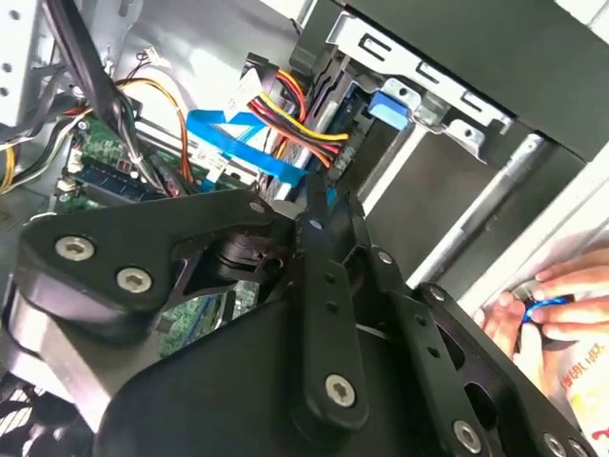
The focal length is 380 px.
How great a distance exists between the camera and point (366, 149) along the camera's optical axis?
173mm

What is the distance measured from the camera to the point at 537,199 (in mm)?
164

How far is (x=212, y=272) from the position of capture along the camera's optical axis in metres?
0.104

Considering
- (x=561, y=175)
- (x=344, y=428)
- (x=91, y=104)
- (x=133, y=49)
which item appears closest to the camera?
(x=344, y=428)

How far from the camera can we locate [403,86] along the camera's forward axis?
0.154 m

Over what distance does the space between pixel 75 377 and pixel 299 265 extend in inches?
2.05

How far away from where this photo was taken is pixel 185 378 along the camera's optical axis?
60 millimetres

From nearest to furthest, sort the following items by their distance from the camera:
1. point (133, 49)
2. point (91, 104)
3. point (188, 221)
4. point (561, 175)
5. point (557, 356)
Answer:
1. point (188, 221)
2. point (561, 175)
3. point (91, 104)
4. point (133, 49)
5. point (557, 356)

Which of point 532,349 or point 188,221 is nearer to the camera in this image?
point 188,221

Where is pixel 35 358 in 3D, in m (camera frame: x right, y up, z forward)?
(-0.052, -0.026, 0.073)

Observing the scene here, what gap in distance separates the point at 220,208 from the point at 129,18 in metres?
0.191

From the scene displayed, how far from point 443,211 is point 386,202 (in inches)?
3.85

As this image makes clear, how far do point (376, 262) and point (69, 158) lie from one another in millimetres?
289

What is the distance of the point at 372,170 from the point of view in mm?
179

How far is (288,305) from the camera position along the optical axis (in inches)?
3.38

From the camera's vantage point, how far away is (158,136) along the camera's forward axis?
1.023ft

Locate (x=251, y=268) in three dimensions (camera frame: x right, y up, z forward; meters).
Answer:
(-0.015, -0.012, 0.110)

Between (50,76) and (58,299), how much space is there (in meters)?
0.206

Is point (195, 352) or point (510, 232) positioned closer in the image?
point (195, 352)

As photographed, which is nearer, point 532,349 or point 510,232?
point 510,232

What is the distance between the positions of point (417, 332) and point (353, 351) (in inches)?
0.84

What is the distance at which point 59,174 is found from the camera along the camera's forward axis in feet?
1.070

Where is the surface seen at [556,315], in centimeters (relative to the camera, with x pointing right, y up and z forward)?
(25.0, -8.7, 36.8)
